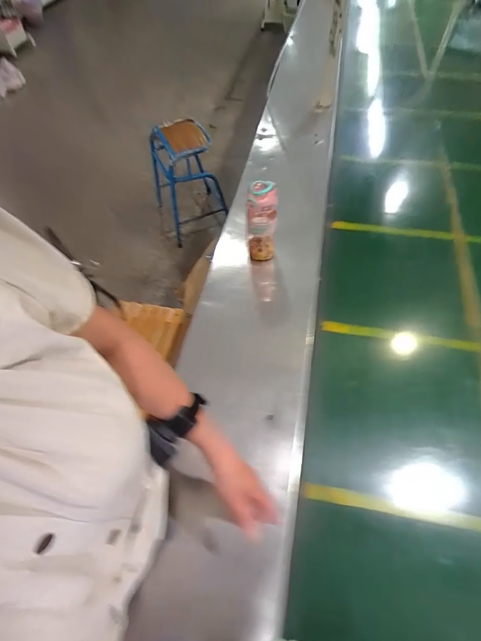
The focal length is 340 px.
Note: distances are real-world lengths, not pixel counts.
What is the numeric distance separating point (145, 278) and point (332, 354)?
1288 millimetres

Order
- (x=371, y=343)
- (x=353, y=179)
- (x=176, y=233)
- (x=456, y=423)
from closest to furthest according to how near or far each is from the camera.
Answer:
(x=456, y=423) → (x=371, y=343) → (x=353, y=179) → (x=176, y=233)

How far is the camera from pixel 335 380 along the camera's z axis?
0.733 meters

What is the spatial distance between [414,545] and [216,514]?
0.331m

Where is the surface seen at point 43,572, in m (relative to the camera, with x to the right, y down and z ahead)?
(-0.125, 0.160, 0.212)

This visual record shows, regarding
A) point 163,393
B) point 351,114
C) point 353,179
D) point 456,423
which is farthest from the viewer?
point 351,114

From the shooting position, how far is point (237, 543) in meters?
0.518

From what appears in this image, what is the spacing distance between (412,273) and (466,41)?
67.17 inches

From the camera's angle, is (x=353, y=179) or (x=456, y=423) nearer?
(x=456, y=423)

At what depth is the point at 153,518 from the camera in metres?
0.462

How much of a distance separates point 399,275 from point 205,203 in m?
1.113

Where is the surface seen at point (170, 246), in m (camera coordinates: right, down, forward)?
(-0.391, -0.416, 1.870)

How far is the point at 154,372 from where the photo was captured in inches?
15.89

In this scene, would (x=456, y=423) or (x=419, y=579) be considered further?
(x=456, y=423)

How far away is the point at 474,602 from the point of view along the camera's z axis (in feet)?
1.622

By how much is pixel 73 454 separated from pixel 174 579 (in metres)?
0.420

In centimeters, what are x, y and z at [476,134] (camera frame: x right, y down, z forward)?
(88.0, -69.3, 124.8)

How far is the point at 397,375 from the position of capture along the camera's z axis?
696mm

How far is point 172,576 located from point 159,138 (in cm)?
162.8

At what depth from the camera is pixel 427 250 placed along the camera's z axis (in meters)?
1.321

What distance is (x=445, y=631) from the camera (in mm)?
493

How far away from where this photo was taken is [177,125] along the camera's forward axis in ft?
5.275
